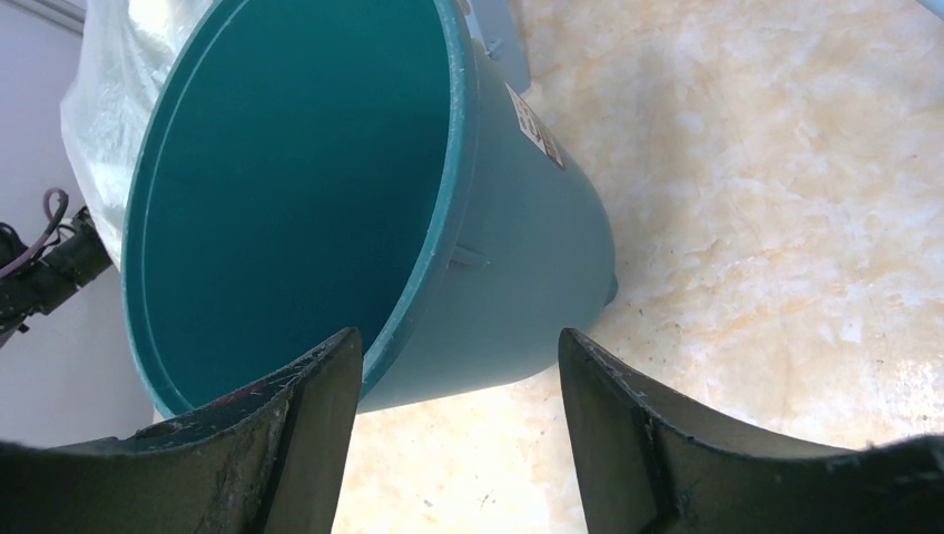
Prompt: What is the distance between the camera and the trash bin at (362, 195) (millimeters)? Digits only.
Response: 387

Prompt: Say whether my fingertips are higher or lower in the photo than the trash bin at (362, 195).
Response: lower

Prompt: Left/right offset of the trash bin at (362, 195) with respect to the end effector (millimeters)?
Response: left 84

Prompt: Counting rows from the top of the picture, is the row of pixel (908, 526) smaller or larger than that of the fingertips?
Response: larger

